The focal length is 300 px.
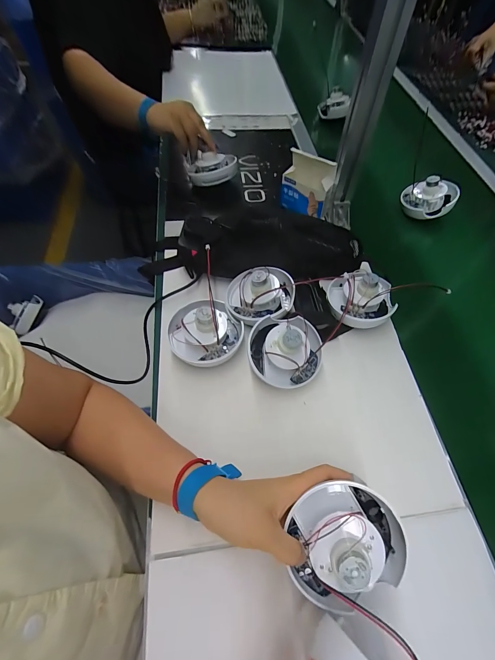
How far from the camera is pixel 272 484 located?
0.27m

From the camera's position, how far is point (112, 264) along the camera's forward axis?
2.516ft

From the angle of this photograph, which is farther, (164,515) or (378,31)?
(378,31)

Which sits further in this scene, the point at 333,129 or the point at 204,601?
the point at 333,129

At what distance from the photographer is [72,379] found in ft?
1.16

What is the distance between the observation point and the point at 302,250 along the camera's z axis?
0.53 metres

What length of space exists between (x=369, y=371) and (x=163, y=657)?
402 millimetres

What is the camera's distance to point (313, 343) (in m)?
0.43

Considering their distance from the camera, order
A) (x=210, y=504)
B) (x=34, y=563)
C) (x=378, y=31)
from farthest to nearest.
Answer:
1. (x=378, y=31)
2. (x=210, y=504)
3. (x=34, y=563)

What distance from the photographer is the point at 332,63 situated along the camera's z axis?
51.95 inches

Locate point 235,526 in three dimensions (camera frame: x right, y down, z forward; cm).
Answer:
(-0.9, 17.2, 24.2)

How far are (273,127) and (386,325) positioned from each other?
2.175ft

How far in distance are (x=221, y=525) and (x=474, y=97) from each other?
1.27 m

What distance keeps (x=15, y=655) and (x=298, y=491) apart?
0.21 m

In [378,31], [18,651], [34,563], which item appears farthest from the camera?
[378,31]

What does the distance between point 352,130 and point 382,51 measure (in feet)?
0.35

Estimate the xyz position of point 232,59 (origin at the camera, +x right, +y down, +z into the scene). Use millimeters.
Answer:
(-35, -803, 982)

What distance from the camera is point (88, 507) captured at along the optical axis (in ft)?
0.77

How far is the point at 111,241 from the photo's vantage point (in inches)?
62.56

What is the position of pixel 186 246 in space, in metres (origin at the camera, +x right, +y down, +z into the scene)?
(-0.098, -0.133, 0.515)

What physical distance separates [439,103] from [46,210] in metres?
1.58

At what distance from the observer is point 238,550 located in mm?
306
